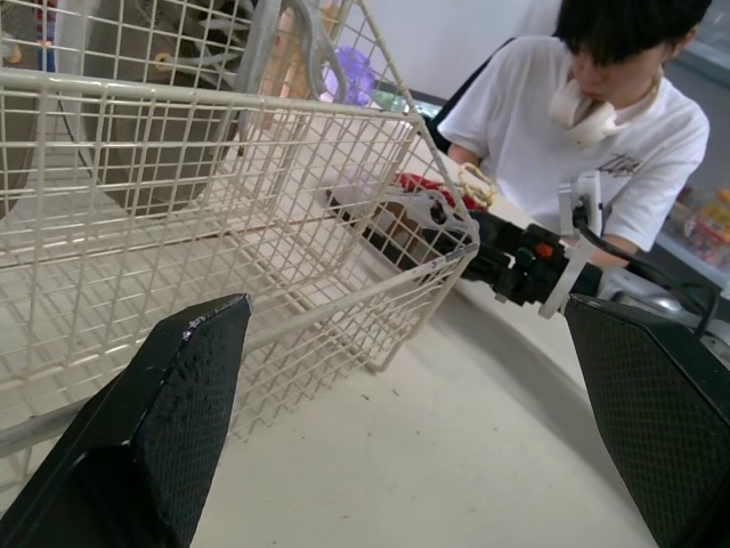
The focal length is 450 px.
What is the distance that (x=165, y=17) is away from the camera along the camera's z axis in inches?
8.57

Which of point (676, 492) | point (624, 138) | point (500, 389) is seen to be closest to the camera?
point (676, 492)

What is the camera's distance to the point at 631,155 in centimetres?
87.2

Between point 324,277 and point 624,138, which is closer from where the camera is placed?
point 324,277

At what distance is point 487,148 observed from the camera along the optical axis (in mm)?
1041

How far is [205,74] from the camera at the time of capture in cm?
23.4

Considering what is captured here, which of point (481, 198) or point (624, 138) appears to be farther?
point (624, 138)

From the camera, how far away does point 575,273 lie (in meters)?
0.336

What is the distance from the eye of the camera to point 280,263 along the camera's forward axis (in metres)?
0.329

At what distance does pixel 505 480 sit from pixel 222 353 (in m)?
0.232

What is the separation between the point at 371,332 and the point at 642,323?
231mm

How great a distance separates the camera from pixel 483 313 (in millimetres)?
403

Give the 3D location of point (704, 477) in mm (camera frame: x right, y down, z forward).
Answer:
(45, 27, 61)

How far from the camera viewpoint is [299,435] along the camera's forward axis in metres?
0.224

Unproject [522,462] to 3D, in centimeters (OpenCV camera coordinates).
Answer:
(9.6, 11.7, 27.9)

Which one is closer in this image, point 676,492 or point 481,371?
point 676,492

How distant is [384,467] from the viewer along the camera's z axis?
0.231 m

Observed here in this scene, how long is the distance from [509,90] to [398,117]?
0.838 metres

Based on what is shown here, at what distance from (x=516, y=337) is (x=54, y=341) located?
1.101ft

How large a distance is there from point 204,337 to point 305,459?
0.522 ft

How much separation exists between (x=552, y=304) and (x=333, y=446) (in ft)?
0.687

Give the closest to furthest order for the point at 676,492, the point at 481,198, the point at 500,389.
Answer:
1. the point at 676,492
2. the point at 500,389
3. the point at 481,198

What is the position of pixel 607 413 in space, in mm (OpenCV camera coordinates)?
(45, 26, 84)
